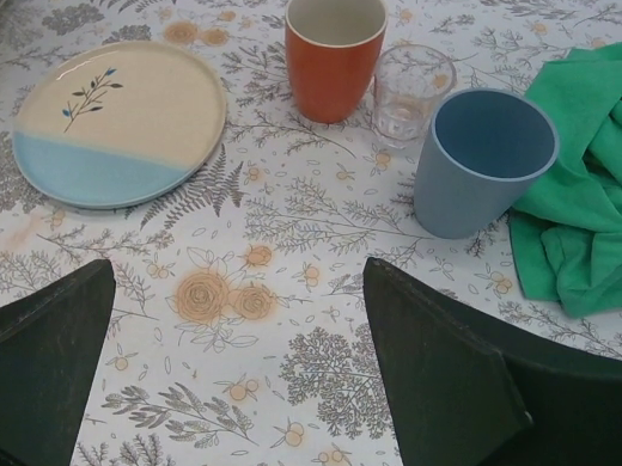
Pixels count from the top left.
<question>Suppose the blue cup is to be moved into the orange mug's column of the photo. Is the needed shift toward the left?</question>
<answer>Yes</answer>
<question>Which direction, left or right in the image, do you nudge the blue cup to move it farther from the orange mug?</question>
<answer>Right</answer>
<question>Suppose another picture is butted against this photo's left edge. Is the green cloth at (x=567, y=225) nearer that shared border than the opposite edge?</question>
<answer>No</answer>
